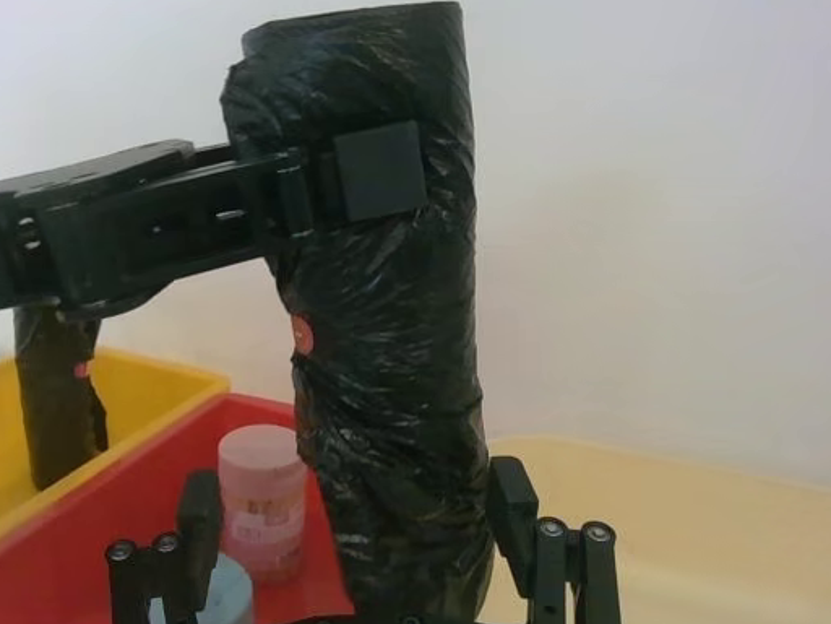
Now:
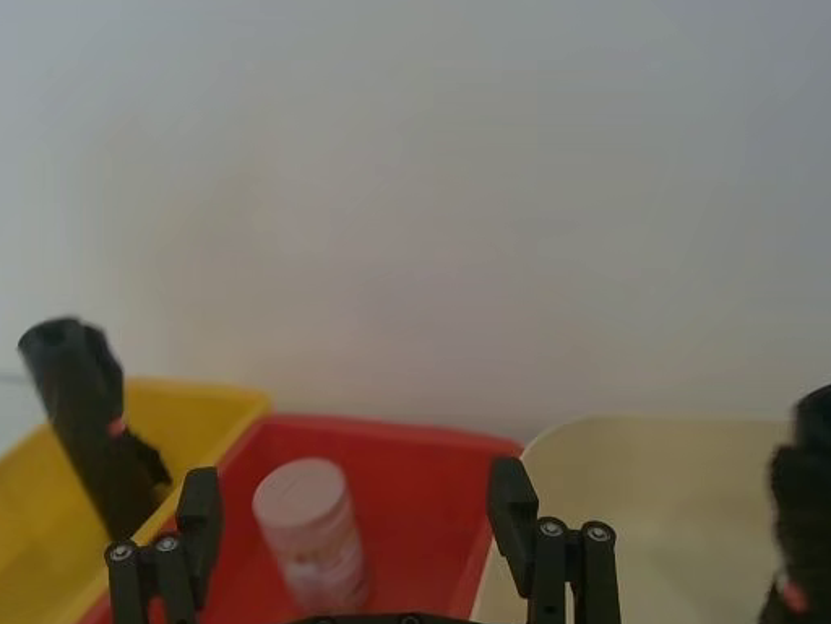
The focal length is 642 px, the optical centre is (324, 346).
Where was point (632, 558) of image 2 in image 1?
hidden
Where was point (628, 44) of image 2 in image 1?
[603, 139]
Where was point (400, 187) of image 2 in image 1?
hidden
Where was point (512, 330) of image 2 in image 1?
hidden
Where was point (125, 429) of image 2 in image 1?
[88, 377]
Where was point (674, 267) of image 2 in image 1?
[606, 331]
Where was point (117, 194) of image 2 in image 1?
hidden
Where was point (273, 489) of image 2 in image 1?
[238, 441]
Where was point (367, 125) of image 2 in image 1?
hidden
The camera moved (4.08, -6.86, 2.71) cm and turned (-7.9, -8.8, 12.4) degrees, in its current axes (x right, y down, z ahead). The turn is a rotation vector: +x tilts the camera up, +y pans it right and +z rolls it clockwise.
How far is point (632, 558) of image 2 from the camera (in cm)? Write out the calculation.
In image 1: hidden, so can't triangulate
Estimated depth: about 34.4 cm
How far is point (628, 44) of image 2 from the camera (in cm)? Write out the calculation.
In image 1: (603, 139)
Lens distortion: small
Without the rotation = (603, 139) rotated by (7.9, 8.8, -12.4) degrees = (682, -62)
Disparity in y = -62 - 44 = -106 px
Pixels from centre = -62 - 346 = -408 px
Depth = (focal length * move down - pixels from centre * move ahead) / disparity = (642 * (-6.86) - (-408) * 2.71) / (-106) = (-4404.12 - (-1105.68)) / (-106) = -3298.44 / (-106) = 31.1 cm
